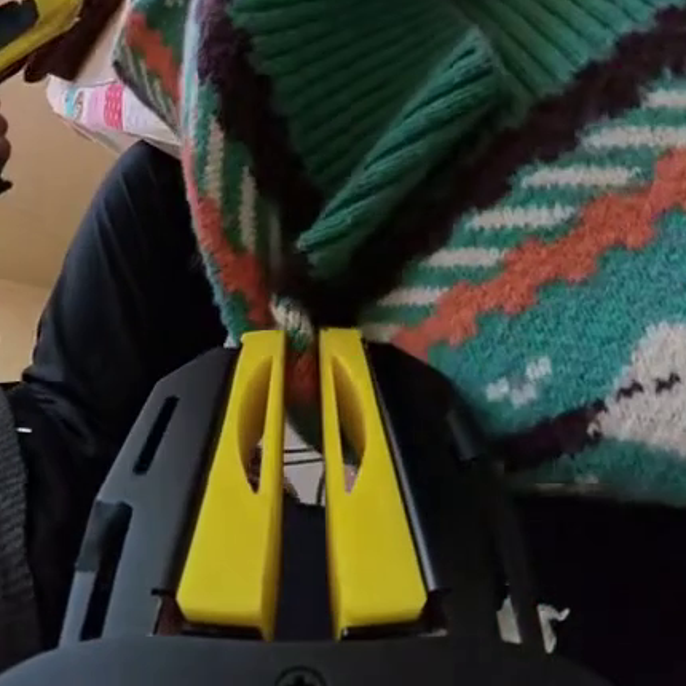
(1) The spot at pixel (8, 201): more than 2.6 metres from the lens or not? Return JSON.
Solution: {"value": false}
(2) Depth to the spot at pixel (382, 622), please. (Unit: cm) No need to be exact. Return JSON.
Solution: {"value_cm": 6}
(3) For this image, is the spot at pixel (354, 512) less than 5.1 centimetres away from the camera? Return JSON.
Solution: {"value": false}
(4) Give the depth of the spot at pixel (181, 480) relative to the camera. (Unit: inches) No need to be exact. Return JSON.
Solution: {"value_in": 3}
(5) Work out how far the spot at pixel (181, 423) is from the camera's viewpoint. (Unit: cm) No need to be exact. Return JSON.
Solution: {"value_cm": 9}
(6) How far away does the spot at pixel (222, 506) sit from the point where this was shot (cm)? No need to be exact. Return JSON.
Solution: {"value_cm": 7}
